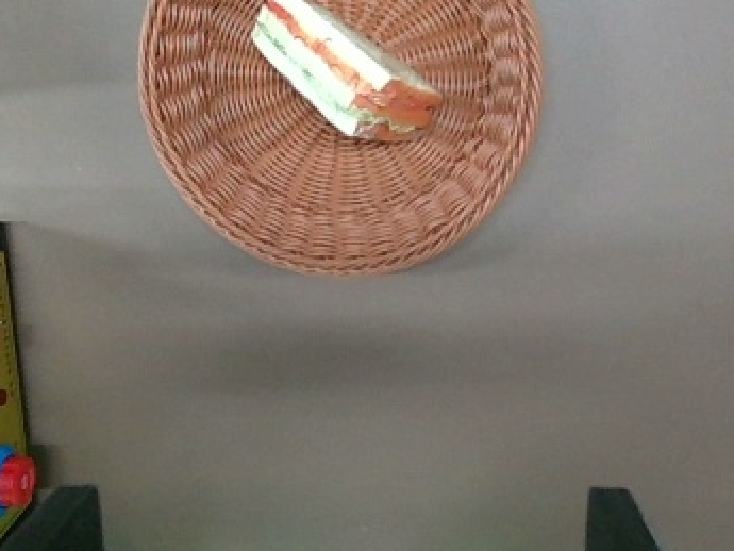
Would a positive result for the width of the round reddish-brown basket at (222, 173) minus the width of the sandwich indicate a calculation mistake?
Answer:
no
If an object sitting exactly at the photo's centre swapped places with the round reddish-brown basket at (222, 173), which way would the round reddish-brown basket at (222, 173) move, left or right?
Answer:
right
